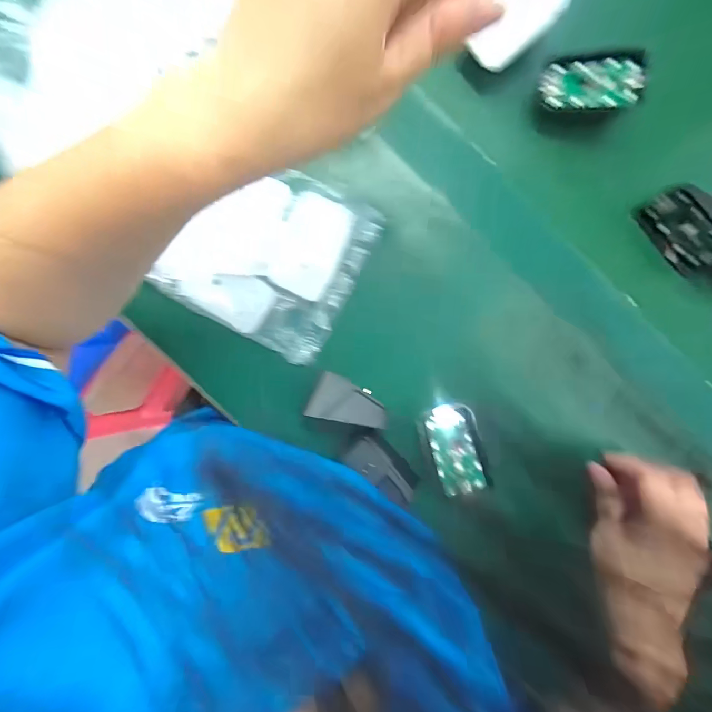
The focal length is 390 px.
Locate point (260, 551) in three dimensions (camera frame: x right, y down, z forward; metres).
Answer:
(-0.048, 0.097, 0.194)

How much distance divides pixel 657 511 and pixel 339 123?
32.2cm

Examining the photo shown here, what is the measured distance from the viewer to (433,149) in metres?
0.325

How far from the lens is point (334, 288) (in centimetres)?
31.4

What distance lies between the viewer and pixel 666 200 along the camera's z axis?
307 mm

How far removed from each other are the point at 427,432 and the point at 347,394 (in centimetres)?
7.3

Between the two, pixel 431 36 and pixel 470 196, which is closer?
pixel 431 36

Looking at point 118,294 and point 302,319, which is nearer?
point 118,294

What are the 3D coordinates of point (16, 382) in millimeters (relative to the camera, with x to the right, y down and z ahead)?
(-158, 12, 181)

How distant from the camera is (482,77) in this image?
31.9cm

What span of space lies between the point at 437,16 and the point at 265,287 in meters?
0.204

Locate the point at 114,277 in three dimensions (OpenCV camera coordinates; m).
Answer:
(-0.124, -0.040, 0.199)

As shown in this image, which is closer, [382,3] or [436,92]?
[382,3]

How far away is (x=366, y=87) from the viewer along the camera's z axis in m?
0.146

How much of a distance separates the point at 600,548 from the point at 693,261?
0.789 feet

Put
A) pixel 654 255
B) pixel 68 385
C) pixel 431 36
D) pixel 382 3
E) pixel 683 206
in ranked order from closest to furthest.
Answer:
pixel 382 3
pixel 431 36
pixel 68 385
pixel 683 206
pixel 654 255

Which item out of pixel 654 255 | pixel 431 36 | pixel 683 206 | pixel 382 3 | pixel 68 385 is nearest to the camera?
pixel 382 3

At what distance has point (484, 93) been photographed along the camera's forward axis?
1.065 ft

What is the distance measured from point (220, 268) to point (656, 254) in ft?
1.191

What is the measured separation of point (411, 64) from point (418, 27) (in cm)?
1.2

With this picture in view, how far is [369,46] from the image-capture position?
13.5 centimetres

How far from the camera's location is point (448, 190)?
339 mm

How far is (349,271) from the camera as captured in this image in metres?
0.316
